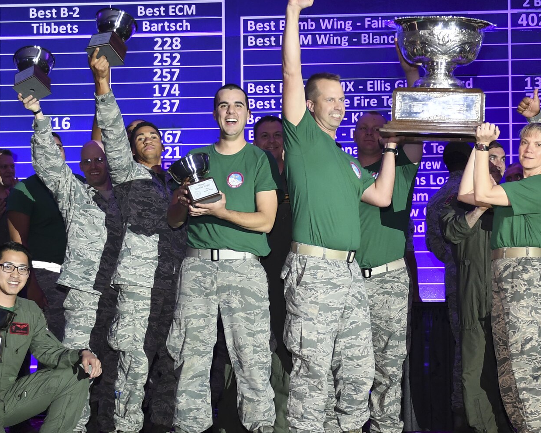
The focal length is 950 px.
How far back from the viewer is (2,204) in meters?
5.96

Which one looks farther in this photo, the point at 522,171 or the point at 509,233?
the point at 522,171

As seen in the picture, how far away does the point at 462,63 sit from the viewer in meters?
4.22

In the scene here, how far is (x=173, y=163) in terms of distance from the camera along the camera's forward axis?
396cm

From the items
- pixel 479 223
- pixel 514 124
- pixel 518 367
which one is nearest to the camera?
pixel 518 367

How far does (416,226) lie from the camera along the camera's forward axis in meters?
6.73

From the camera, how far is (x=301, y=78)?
3.85 m

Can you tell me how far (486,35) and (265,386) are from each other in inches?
140

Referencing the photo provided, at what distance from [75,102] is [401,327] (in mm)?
3506

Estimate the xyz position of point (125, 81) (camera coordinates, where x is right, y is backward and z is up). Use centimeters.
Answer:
(-104, -699, 97)

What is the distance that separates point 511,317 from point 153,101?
3.69 meters

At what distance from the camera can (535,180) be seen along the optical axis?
407 centimetres

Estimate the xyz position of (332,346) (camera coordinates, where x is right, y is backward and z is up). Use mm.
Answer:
(257, -3943, -541)

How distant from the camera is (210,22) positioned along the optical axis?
6.92 m

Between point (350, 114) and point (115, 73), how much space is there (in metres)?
1.73

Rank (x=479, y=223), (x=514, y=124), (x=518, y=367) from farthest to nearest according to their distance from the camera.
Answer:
(x=514, y=124), (x=479, y=223), (x=518, y=367)

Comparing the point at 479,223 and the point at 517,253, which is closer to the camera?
the point at 517,253

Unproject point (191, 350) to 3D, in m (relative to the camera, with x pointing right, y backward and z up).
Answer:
(-0.33, -4.02, -0.57)

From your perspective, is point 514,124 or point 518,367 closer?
point 518,367

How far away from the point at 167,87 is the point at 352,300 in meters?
3.38

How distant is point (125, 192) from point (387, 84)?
9.30ft

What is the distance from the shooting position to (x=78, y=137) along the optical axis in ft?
22.9

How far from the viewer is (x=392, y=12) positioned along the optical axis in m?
6.69
